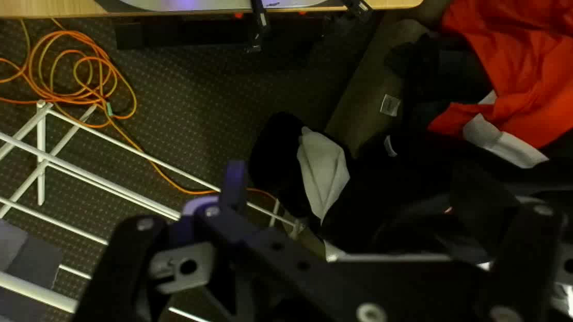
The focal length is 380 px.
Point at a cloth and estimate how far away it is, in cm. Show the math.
Location: (321, 156)
Edge pixels: (302, 176), (346, 165)
Size in pixels = √((346 − 302)² + (176 − 165)²) = 45 px
True size ≈ 9.7 cm
Depth = focal length × true size / size in pixels = 380 × 9.7 / 45 = 81.9 cm
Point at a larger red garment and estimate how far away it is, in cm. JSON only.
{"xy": [530, 19], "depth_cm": 81.0}
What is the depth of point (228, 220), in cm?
11.2
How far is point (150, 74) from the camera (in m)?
1.274
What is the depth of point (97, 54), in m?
1.245
